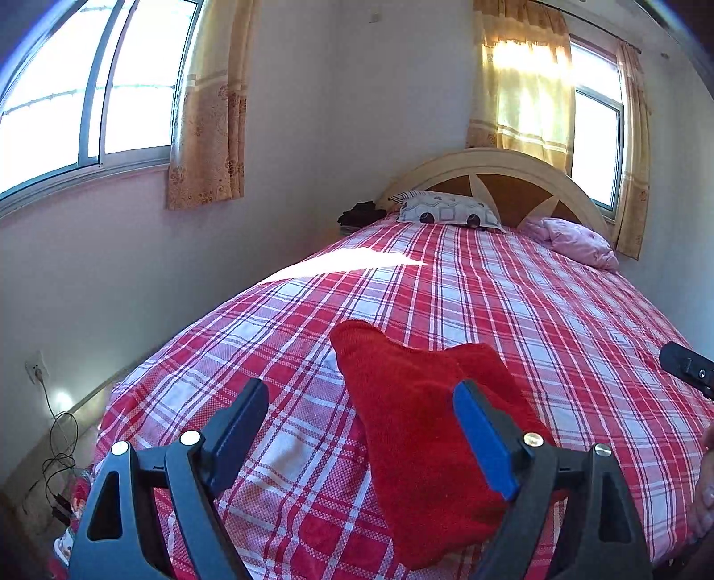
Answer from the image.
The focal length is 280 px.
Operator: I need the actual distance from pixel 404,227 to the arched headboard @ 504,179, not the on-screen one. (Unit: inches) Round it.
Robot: It's about 38 in.
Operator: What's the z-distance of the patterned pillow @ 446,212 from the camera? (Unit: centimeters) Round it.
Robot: That's 133 cm.
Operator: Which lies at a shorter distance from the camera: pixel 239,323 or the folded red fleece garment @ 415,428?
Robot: The folded red fleece garment @ 415,428.
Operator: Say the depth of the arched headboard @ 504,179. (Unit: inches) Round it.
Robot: The arched headboard @ 504,179 sits about 60 in away.
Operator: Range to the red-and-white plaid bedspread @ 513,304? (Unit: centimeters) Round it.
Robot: Somewhere near 57 cm.
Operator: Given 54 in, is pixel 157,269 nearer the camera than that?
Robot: Yes.
